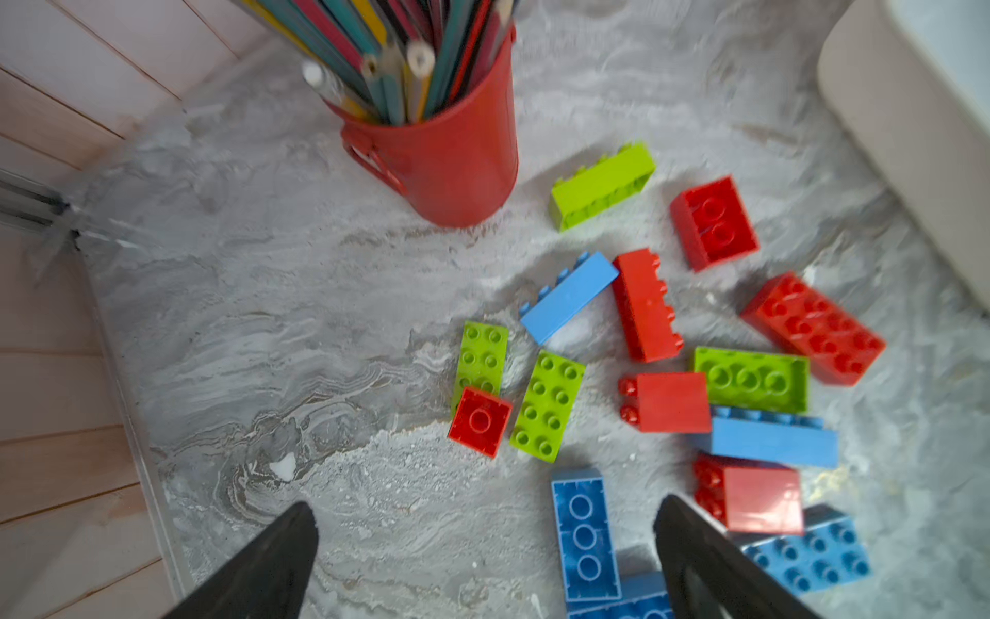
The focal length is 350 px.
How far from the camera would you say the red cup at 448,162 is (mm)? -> It's about 179 millimeters away.
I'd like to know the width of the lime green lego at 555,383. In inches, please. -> About 1.3 inches across.
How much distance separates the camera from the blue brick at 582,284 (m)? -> Close to 0.215 meters.
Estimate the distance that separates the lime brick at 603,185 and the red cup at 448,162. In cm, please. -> Straight line: 10.3 centimeters.
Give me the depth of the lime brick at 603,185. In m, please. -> I'd say 0.220 meters.
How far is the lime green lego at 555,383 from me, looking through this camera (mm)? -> Depth: 232 millimeters.
